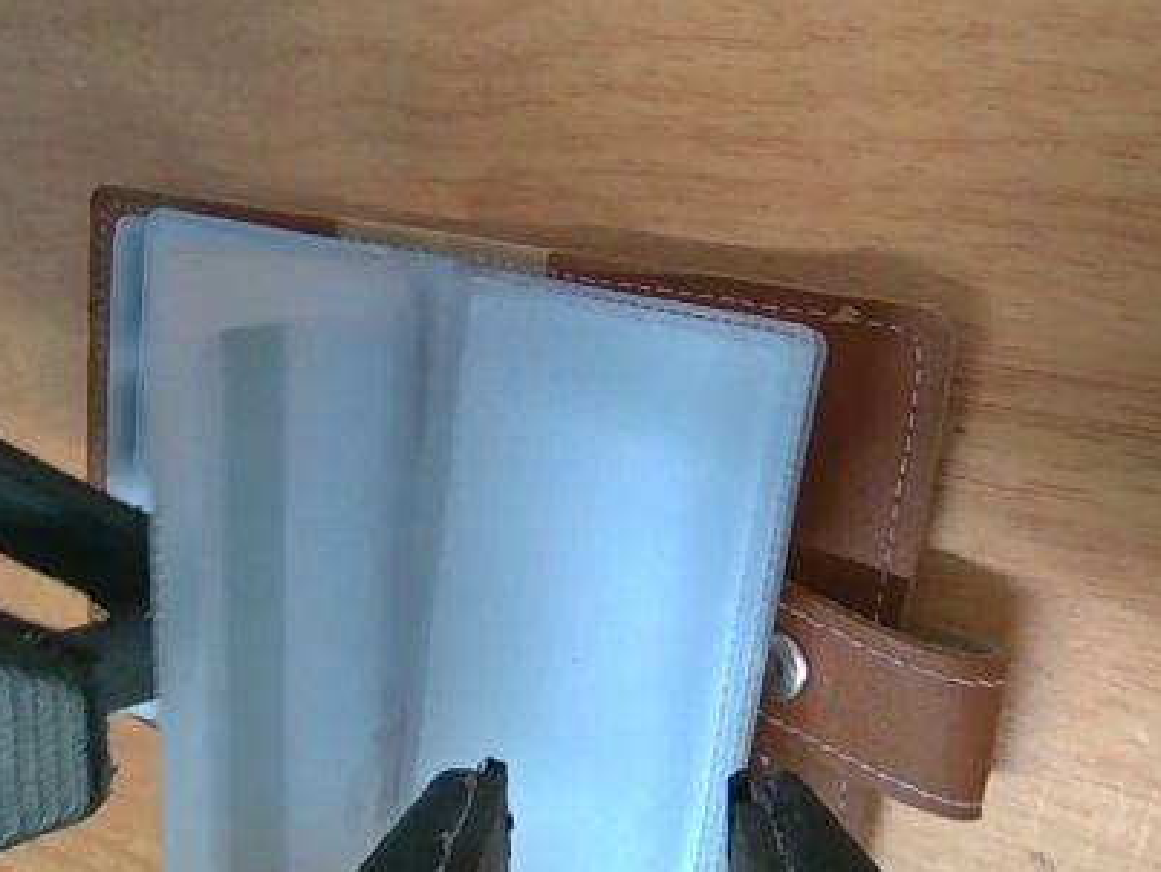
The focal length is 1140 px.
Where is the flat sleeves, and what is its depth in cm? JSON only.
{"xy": [619, 581], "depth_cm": 15.0}
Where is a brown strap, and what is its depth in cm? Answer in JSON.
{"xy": [888, 711], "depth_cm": 13.8}
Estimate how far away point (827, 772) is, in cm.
14.6
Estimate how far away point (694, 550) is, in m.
0.143
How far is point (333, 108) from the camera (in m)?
0.186
